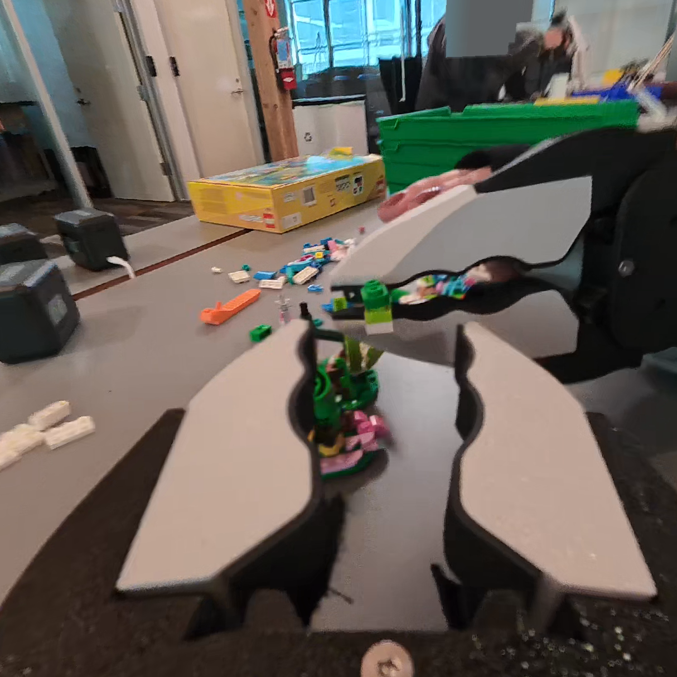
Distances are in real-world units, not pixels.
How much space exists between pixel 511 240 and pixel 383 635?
0.427 ft

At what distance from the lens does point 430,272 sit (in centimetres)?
14.7

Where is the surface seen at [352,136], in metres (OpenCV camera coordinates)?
(0.174, -1.981, 4.553)

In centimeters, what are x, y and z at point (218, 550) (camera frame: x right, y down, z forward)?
(-1.7, 3.1, 6.7)

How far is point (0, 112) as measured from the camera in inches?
138.69

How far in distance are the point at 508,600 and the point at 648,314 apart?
0.484 ft

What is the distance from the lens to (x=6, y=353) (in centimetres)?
37.4

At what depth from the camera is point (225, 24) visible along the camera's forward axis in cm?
471.3

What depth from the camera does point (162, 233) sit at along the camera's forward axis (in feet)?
2.315

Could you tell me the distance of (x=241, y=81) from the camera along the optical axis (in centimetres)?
498.6

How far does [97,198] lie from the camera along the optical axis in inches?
198.46

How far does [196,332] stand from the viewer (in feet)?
1.293

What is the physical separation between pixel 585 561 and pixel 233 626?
2.06 inches

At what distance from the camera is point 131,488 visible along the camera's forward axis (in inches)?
3.06

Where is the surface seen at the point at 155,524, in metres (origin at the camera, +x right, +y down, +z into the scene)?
(-0.028, 0.029, 0.071)
